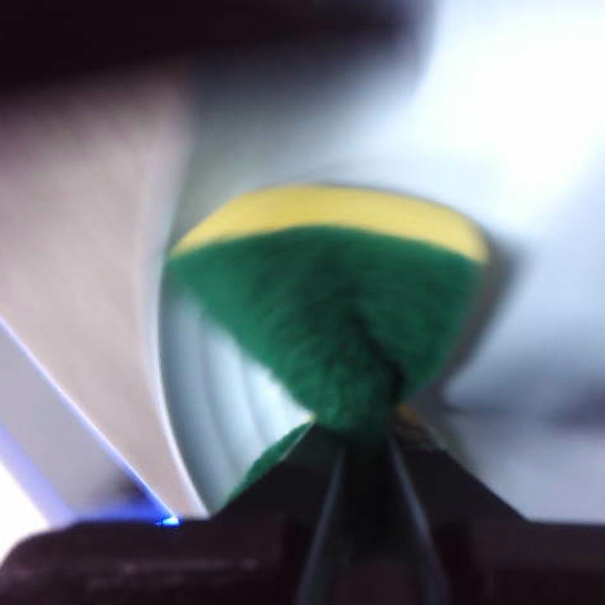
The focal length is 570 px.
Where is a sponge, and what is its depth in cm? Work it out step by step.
Location: (345, 286)
Opposite edges: (258, 360), (416, 200)
Size in pixels = √((416 − 258)² + (360 − 200)²) = 225 px
Actual size ≈ 5.7 cm
Depth = focal length × actual size / size in pixels = 570 × 5.7 / 225 = 14.4 cm
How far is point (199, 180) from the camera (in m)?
0.175
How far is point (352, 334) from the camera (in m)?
0.127
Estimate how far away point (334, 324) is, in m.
0.127
